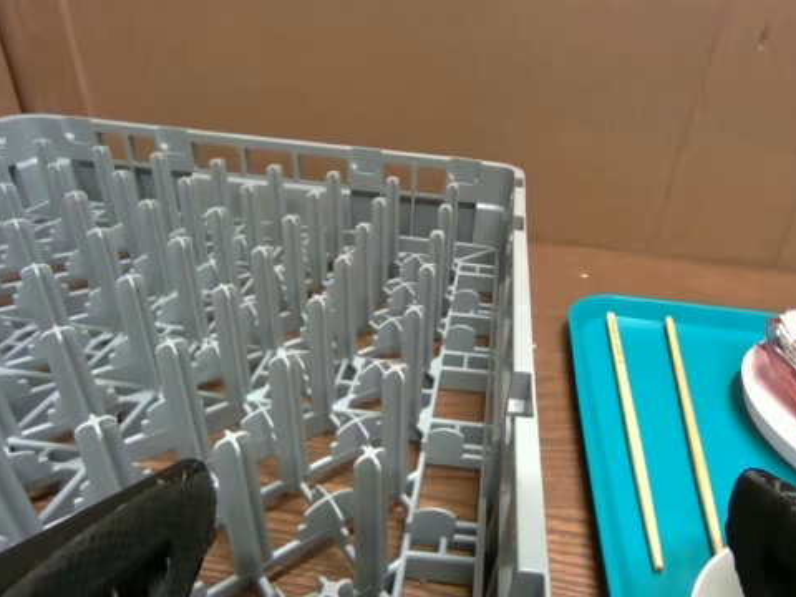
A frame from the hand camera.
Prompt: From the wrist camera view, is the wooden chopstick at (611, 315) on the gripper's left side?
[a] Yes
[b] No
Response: b

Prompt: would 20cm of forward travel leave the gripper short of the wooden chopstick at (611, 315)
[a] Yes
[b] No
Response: a

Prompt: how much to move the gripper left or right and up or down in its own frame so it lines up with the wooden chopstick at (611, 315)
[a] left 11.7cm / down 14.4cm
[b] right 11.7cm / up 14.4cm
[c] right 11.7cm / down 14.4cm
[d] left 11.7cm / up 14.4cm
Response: c

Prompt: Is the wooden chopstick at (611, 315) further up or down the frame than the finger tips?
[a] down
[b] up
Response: b

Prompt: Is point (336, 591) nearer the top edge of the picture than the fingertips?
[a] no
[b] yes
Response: a

